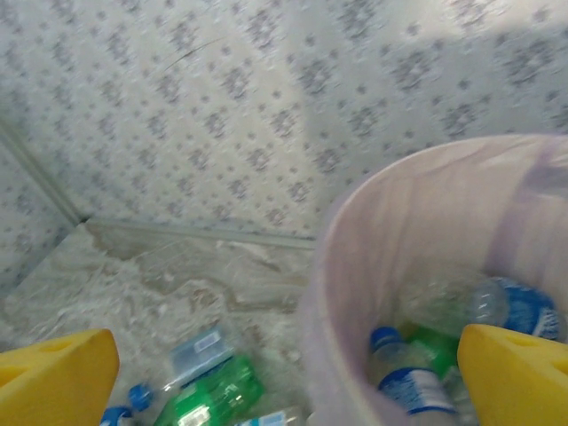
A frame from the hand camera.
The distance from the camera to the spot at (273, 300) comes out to 56.0 cm.
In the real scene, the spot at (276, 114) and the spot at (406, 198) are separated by 27.0 cm, point to point.
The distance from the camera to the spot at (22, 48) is 55.8 cm.
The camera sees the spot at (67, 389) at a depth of 7.4 cm.
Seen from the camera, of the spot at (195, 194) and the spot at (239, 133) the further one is the spot at (195, 194).
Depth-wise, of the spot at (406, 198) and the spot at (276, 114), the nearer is the spot at (406, 198).
